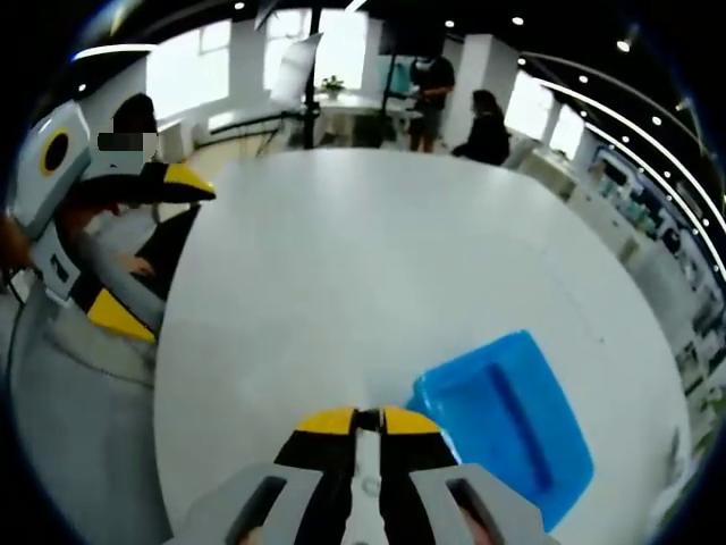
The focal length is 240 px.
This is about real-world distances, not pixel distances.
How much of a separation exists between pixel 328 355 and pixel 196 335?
0.448 feet

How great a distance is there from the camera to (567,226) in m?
0.514

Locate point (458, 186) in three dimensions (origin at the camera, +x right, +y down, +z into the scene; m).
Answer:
(0.217, -0.240, 0.500)

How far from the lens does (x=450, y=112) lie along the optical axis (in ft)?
9.681

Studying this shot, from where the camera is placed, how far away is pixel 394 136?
1865 mm

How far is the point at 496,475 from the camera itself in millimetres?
137

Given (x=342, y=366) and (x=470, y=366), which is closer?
(x=470, y=366)

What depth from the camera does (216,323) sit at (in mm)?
206

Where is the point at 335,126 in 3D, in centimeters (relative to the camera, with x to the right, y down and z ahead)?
(-34.5, -179.0, 220.1)

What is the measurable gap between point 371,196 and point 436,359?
300mm

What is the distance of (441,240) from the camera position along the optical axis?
0.339 m

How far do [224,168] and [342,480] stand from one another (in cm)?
63.8

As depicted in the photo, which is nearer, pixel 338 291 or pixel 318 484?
pixel 318 484

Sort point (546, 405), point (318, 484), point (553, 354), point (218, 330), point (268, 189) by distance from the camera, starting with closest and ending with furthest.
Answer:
point (318, 484) → point (546, 405) → point (218, 330) → point (553, 354) → point (268, 189)

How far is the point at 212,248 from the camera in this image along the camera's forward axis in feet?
0.902

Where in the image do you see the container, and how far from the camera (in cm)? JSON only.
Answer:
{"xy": [504, 426], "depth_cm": 16.8}

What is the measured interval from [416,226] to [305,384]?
0.275 metres

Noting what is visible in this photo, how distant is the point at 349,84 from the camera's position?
2971 millimetres
